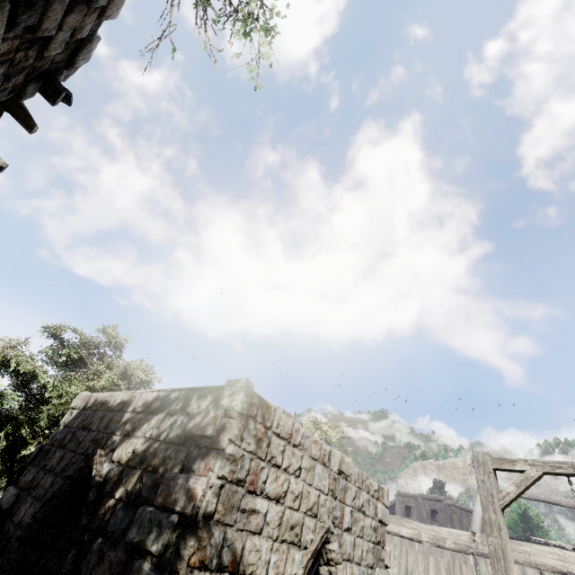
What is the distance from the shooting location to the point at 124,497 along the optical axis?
13.6 ft

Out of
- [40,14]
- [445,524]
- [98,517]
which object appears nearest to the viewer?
[40,14]

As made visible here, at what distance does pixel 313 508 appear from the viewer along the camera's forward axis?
4.96m

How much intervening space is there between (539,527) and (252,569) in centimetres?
3495

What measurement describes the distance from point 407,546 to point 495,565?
13395mm

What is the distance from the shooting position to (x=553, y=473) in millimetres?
4969

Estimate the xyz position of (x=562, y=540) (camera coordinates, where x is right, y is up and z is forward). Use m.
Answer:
(56.36, -51.76, 58.84)

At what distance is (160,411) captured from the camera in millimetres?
5047

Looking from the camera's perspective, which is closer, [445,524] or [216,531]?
[216,531]

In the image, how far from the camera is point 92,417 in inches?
249

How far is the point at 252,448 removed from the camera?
4.16m

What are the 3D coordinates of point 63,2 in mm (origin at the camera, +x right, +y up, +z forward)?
(-2662, 3387, 3414)

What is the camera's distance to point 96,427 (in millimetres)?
5938

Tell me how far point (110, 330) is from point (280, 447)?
9930 mm

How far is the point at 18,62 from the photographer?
3.86 meters

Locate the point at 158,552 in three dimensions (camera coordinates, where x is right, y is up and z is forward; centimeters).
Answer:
(-144, -296, 321)

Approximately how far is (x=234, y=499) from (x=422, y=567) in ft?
53.7

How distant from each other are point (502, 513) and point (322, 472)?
3.26 meters

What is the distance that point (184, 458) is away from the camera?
4.00m

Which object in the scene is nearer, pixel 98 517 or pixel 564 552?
pixel 98 517

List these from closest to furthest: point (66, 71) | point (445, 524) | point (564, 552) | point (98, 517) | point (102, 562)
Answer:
point (102, 562) → point (98, 517) → point (66, 71) → point (564, 552) → point (445, 524)

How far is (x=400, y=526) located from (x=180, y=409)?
1687 cm

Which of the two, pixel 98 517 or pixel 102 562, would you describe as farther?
pixel 98 517
